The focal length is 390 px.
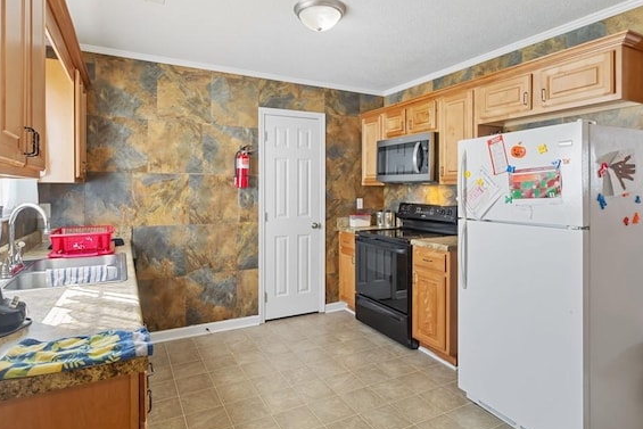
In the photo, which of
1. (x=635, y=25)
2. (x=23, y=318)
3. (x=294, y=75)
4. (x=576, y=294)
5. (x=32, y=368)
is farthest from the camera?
(x=294, y=75)

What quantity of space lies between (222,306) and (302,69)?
2444 millimetres

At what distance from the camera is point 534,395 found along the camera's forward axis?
2.09 metres

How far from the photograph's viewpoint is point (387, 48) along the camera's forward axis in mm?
3248

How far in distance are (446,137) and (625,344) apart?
6.59ft

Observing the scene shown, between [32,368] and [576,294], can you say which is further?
[576,294]

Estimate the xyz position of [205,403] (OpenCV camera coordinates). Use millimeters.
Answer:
(-751, 1221, 2493)

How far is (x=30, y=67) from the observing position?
1.35 metres

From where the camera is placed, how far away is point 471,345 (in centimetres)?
247

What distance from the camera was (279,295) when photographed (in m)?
4.13

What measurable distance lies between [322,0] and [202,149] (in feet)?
6.07

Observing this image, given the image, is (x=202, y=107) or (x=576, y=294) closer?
(x=576, y=294)

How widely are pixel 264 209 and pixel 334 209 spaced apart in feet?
2.71

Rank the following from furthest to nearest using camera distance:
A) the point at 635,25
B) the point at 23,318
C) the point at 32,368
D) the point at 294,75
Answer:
1. the point at 294,75
2. the point at 635,25
3. the point at 23,318
4. the point at 32,368

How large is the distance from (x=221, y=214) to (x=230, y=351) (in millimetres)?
1280

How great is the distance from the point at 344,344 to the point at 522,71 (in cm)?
257

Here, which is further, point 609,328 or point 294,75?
point 294,75

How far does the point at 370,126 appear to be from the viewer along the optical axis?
174 inches

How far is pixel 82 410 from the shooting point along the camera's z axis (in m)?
1.01

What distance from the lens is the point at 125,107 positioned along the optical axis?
337cm

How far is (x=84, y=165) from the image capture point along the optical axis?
3.05 meters

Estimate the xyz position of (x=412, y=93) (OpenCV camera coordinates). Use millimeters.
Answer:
(982, -1301, 4268)

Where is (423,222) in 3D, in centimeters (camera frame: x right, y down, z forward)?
(104, 8, 399)
